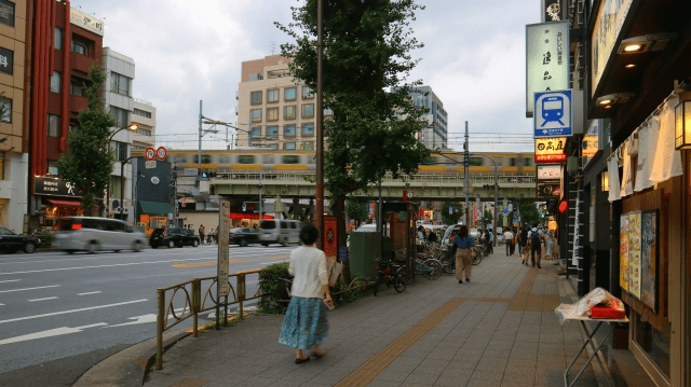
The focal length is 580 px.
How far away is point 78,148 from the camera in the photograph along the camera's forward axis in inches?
1318

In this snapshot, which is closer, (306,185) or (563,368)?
(563,368)

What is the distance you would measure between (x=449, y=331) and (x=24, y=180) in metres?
33.9

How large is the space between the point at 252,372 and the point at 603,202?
25.2ft

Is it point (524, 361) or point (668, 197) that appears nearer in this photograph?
point (668, 197)

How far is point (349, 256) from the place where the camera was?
15.9 m

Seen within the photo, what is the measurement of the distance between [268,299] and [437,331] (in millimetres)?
3456

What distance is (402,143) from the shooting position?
13281mm

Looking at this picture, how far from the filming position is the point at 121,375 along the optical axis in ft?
21.9

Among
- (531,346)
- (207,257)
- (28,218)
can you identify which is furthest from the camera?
(28,218)

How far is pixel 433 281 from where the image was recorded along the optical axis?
18.4 m

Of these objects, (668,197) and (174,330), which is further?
(174,330)

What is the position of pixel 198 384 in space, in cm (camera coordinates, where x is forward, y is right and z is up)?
(623, -157, -204)

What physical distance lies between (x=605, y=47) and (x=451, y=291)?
9422mm

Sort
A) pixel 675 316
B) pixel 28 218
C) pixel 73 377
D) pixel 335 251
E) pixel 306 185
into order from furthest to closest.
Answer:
pixel 306 185
pixel 28 218
pixel 335 251
pixel 73 377
pixel 675 316

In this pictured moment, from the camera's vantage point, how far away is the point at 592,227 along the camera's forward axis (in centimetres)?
1152

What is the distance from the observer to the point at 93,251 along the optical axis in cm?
2934

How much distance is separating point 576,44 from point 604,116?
28.4ft

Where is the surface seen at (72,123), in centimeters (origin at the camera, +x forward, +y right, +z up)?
(4084, -1905, 490)

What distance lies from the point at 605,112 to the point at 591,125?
14.9 feet

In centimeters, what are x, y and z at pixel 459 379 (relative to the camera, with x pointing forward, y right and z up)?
(639, 125, -204)

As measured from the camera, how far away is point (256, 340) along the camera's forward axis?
8.49m

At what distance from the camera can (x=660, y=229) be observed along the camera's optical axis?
5625 millimetres
